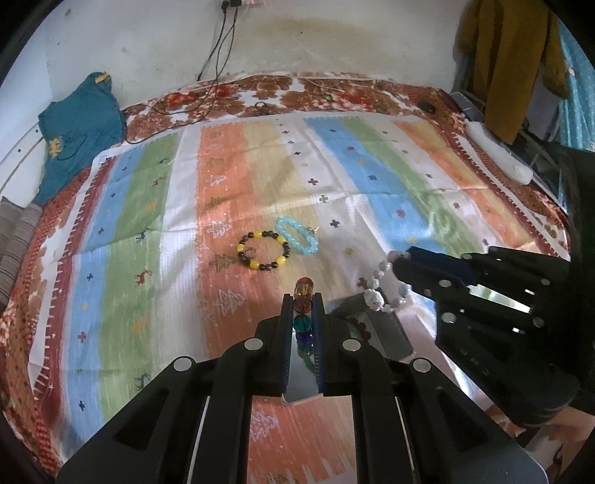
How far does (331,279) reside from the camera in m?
0.32

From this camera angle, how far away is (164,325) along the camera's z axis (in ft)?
0.83

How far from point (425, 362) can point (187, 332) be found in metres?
0.28

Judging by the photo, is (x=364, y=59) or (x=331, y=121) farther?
(x=364, y=59)

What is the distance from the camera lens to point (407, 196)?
445 millimetres

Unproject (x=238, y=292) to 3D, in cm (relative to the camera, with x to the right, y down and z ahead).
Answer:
(-8.5, 6.4, 30.0)

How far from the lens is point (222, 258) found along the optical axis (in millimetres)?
331

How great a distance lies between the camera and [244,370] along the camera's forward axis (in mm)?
63

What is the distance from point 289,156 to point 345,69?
717 millimetres

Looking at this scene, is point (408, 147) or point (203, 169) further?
point (408, 147)

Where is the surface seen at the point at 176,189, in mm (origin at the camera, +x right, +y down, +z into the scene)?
(-256, -114, 410)

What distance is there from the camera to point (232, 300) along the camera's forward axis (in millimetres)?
290

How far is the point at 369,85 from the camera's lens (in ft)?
2.66

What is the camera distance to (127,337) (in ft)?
0.76

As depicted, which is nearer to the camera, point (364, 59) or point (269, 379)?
point (269, 379)

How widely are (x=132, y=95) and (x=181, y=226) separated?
859 mm

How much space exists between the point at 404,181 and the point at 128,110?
3.449ft
